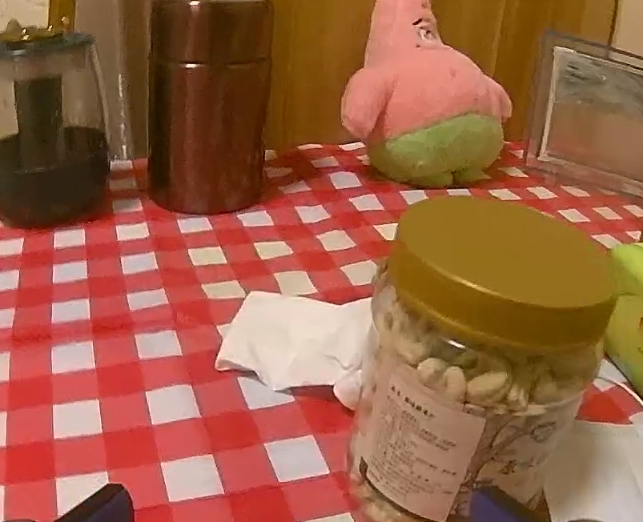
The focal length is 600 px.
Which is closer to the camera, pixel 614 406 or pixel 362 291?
pixel 614 406

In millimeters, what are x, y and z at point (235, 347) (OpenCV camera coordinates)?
(-53, 53, 365)

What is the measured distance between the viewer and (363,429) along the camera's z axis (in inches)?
10.27

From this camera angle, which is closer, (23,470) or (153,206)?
(23,470)

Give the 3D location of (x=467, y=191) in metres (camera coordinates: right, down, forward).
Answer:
(0.154, -0.076, 0.621)

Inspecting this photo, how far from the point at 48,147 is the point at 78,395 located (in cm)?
25.6

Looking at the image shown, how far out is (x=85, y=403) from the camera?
1.037 ft

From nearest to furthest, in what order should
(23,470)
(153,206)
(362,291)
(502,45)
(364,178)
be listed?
1. (23,470)
2. (362,291)
3. (153,206)
4. (364,178)
5. (502,45)

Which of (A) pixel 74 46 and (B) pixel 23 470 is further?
(A) pixel 74 46

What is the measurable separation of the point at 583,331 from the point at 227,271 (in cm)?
30.5

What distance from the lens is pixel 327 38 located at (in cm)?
65.8

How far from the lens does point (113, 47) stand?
4.396 ft

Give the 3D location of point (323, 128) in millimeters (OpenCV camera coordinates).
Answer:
(2, -161, 714)

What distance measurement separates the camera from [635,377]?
35.4 centimetres

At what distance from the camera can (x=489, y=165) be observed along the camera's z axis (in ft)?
2.12

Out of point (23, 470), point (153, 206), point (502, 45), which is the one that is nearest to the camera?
point (23, 470)

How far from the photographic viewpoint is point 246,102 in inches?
20.45

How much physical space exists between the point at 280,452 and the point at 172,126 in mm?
324

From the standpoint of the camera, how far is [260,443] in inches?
11.99

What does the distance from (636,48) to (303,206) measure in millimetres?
569

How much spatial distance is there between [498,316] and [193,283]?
284mm

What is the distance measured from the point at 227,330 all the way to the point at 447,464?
0.20 meters

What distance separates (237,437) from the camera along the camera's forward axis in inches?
12.06
